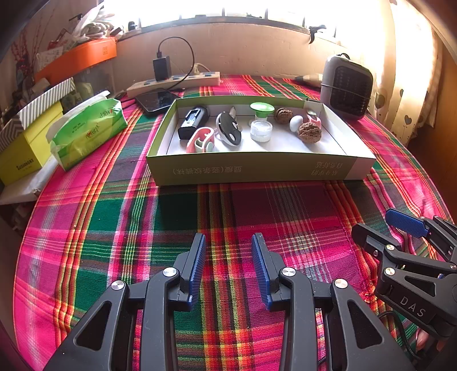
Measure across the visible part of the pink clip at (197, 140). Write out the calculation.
True span ~ 2.7 cm
Edge pixels: (189, 140), (214, 140)
Span in pixels = 214 - 189 = 25 px
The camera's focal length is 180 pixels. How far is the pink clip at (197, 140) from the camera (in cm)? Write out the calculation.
Distance from the camera = focal length * true span / span in pixels = 180 * 2.7 / 25 = 19.4 cm
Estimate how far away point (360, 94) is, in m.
0.238
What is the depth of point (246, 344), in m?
0.080
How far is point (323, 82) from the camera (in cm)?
26.2
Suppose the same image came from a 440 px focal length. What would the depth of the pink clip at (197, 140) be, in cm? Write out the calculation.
Distance from the camera = focal length * true span / span in pixels = 440 * 2.7 / 25 = 47.5 cm
